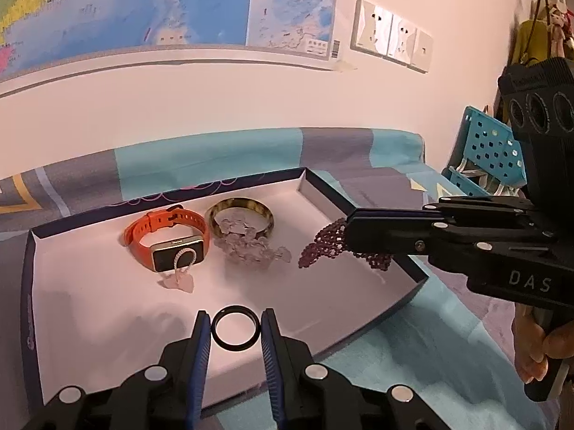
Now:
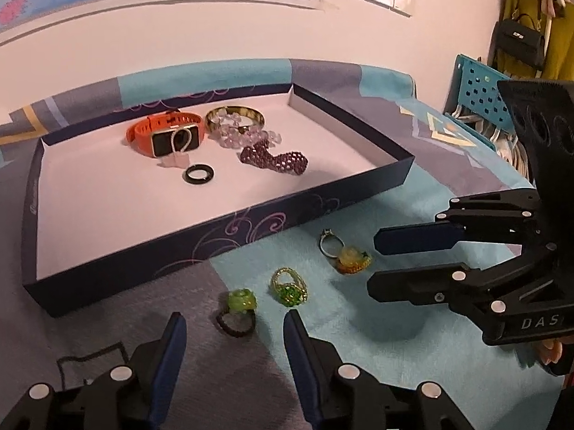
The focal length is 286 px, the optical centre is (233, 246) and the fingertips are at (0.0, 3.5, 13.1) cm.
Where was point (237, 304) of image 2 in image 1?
out of view
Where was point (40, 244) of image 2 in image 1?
[43, 379]
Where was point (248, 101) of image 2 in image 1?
[256, 192]
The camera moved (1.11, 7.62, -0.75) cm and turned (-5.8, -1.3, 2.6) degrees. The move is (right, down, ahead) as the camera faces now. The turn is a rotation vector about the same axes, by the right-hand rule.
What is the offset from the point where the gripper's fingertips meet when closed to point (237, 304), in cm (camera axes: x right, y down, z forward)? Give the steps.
Same point in image 1: out of view, so can't triangulate
Estimated depth ≈ 14.0 cm
Right of the camera = (x - centre x) · depth / focal length = (237 - 233) · 14.0 / 286 = 0.2 cm
Down from the camera = (y - centre y) · depth / focal length = (304 - 246) · 14.0 / 286 = 2.8 cm
Offset = (right, down, depth) - fingertips = (0.2, 2.8, 14.0) - (0.0, 3.5, 13.1) = (0.2, -0.7, 0.9) cm
Would closing now pinch that exact spot? maybe
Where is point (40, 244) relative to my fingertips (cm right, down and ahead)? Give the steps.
Same point in image 1: (43, 379)
Lens distortion: too large to triangulate
Estimated depth ≈ 15.5 cm
Right of the camera ≈ -12.6 cm
Down from the camera ≈ -0.1 cm
Offset = (right, down, depth) - fingertips = (-12.6, -0.1, 15.5) - (0.0, 3.5, 13.1) = (-12.6, -3.6, 2.4) cm
Would closing now pinch that exact spot? no
